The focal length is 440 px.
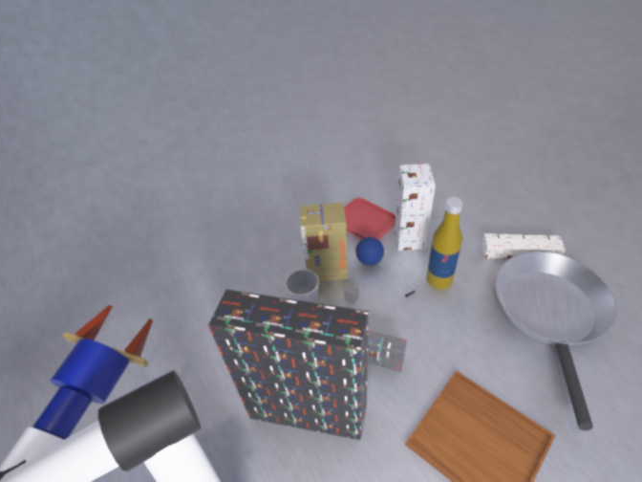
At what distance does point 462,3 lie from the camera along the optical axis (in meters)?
2.225

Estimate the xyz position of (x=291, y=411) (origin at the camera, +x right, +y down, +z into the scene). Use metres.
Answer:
(-0.046, 0.282, 0.729)

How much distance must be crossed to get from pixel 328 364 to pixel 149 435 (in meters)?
0.242

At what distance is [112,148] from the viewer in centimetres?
144.4

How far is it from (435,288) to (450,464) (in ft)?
1.211

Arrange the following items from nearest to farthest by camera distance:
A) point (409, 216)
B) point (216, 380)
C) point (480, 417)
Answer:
point (480, 417) < point (216, 380) < point (409, 216)

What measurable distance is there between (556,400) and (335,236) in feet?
1.689

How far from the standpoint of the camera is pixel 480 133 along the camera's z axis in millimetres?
1385

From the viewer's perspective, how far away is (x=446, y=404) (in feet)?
2.561

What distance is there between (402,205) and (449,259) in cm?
15.7

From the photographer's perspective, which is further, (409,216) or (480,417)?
(409,216)

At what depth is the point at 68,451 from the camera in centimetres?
44.2

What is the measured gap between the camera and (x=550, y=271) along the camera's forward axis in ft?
3.165

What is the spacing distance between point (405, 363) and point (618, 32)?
1965 mm

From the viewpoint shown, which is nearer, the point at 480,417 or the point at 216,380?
the point at 480,417

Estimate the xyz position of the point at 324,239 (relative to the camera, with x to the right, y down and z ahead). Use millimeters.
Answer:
(9, -3, 906)

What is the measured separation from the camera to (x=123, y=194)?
1.275 m

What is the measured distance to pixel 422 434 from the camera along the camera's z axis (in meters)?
0.747

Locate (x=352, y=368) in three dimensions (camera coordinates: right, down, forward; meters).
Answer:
(0.042, 0.168, 0.576)

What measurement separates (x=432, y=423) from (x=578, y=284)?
0.470 meters

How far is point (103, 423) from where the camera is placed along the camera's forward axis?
40.3 centimetres

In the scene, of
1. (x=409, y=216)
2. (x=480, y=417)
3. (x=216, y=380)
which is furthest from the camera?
(x=409, y=216)
